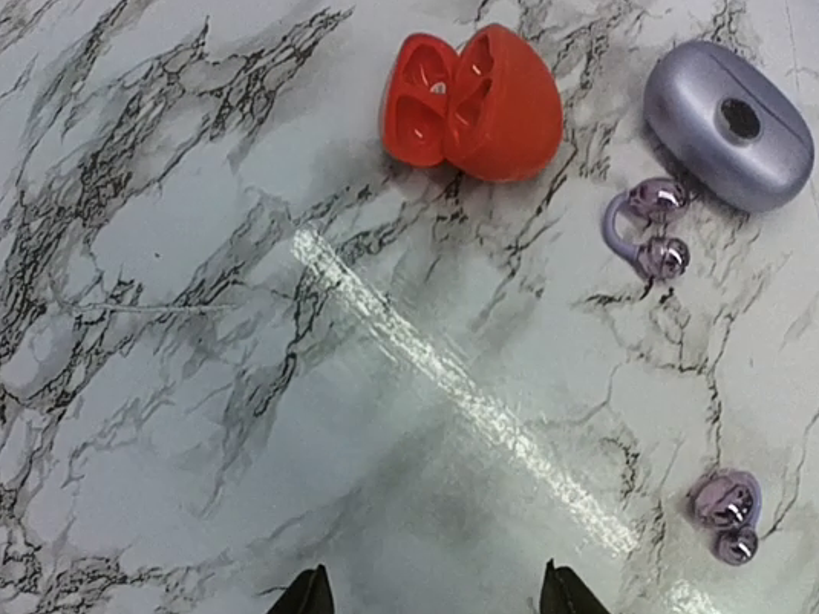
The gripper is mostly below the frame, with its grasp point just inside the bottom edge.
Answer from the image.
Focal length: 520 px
Prompt: My camera shows the glossy silvery-purple earbud at (659, 201); should I move up or down in this frame to point straight at it? Reply in plain English.
Response: Move the hand up.

Prompt: Is the glossy silvery-purple earbud at (659, 201) to your left, gripper-wise?
Response: No.

Prompt: Would the hand remain short of the glossy silvery-purple earbud at (659, 201) following a 0.19 metres forward move along its axis?
Response: No.

Prompt: How far ahead of your fingertips is the grey rounded case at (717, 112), counting only the way the gripper faces? Reply in plain English.
Response: Close to 0.084 metres.

Prompt: Operator question: is the glossy purple clip-style earbud at (726, 506) to the gripper's left in this view?
Response: No.

Prompt: Whether the grey rounded case is to the gripper's right.
Response: Yes.

Prompt: i need the depth for the glossy purple clip-style earbud at (726, 506)
Reply in plain English.
Response: The depth is 0.123 metres.

Prompt: vertical offset of the grey rounded case from the tool axis in the gripper frame? Reply in plain English.
Response: Just 0.091 metres up.

